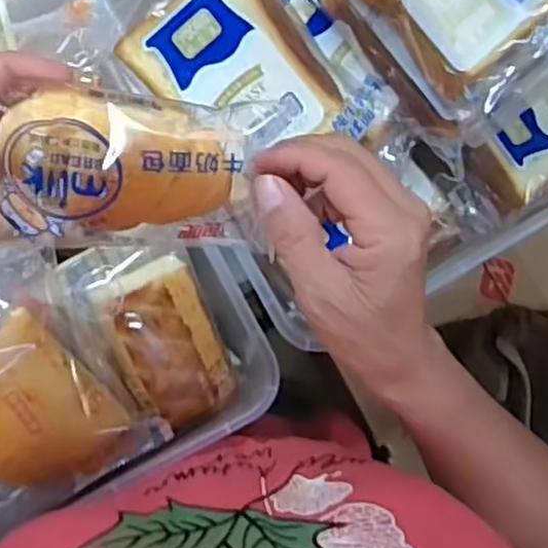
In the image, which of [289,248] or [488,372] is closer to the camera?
[289,248]

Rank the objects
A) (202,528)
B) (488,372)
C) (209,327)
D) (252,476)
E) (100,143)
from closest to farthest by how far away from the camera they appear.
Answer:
(100,143) < (202,528) < (252,476) < (209,327) < (488,372)

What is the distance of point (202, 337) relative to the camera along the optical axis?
0.420 meters

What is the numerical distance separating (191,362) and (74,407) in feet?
0.232

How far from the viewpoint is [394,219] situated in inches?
10.73

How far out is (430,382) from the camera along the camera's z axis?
1.005 ft

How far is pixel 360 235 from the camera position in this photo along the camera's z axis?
27.7cm

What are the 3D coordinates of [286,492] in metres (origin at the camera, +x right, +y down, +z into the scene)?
(0.006, 0.101, 0.338)

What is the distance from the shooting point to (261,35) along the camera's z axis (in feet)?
1.205

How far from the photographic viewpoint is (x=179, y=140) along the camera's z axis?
27.2 centimetres

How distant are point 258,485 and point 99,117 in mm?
188

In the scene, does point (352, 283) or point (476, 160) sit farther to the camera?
point (476, 160)

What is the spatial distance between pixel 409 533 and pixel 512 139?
0.240 m

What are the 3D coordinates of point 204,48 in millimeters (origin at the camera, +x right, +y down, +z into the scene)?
(-36, -117, 374)

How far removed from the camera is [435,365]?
31.3 cm

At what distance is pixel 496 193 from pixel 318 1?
0.152 metres

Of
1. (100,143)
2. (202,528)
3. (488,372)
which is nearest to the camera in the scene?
(100,143)

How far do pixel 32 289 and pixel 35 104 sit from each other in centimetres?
16.0

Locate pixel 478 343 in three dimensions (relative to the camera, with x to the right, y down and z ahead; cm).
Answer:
(13.5, 4.6, 47.6)

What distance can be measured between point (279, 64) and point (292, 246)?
0.426 ft

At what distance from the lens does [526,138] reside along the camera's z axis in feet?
1.390

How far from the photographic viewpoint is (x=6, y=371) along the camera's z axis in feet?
1.233

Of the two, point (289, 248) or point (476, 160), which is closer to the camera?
point (289, 248)
